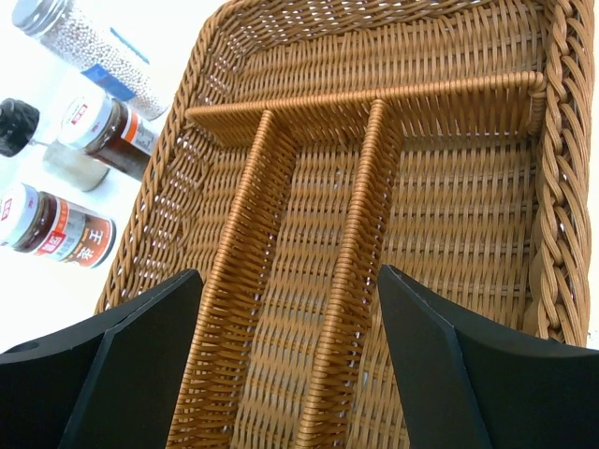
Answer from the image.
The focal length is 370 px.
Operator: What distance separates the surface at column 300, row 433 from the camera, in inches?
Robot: About 6.8 in.
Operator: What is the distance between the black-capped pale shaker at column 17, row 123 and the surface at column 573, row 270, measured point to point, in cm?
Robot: About 46.8 cm.
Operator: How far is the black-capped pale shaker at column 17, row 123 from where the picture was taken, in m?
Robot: About 0.366 m.
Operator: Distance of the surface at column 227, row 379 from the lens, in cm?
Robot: About 24.9 cm.
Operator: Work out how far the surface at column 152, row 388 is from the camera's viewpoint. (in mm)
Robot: About 100 mm.
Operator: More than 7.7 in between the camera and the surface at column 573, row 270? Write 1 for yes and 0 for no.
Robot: 0
